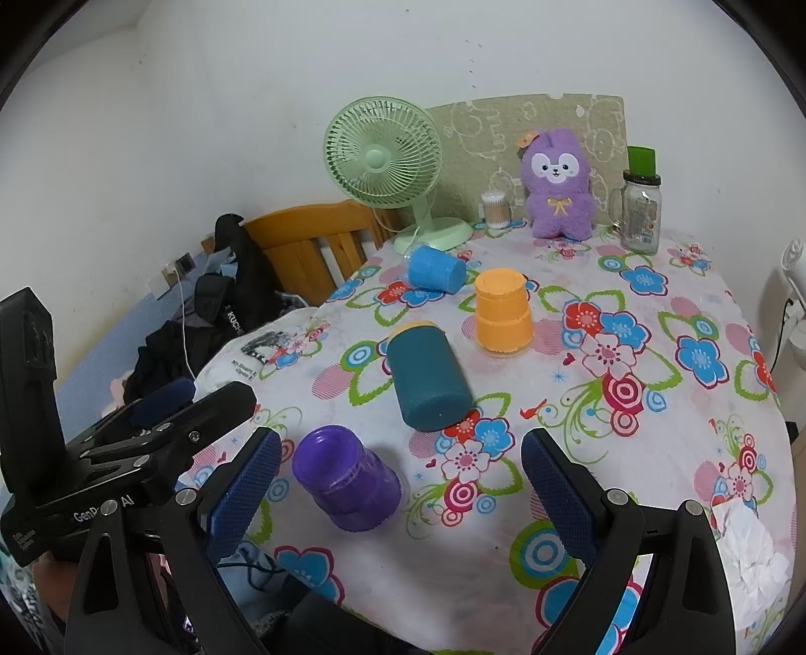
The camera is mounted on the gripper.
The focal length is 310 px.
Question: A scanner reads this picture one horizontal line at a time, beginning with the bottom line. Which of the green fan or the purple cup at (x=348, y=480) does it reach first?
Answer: the purple cup

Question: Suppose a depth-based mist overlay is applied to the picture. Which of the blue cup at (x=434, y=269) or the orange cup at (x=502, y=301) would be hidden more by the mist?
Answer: the blue cup

